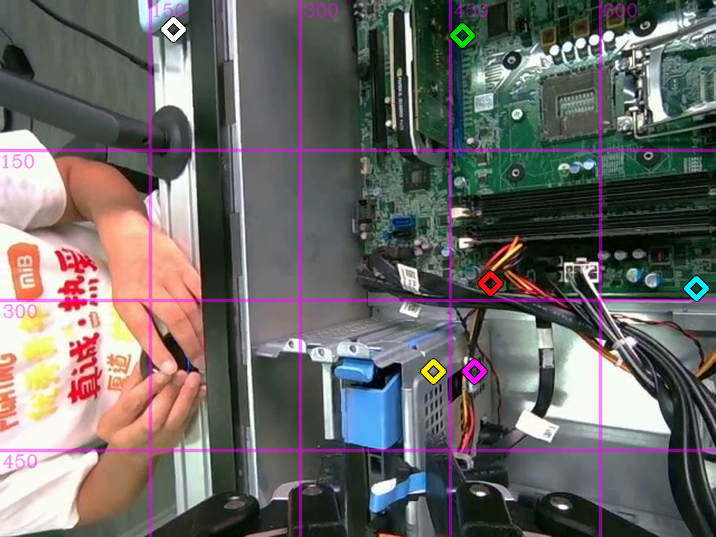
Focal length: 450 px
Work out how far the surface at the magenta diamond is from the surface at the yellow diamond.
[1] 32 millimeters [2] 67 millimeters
2

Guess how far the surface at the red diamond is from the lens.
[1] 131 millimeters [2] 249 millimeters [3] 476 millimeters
2

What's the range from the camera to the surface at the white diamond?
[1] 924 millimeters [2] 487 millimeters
2

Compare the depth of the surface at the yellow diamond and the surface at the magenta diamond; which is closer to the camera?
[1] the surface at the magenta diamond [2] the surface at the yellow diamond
2

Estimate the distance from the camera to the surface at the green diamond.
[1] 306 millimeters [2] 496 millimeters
1

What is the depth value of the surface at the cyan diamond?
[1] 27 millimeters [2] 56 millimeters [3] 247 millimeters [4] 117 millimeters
3

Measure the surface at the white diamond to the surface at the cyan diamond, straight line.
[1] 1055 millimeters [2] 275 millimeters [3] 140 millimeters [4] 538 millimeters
4

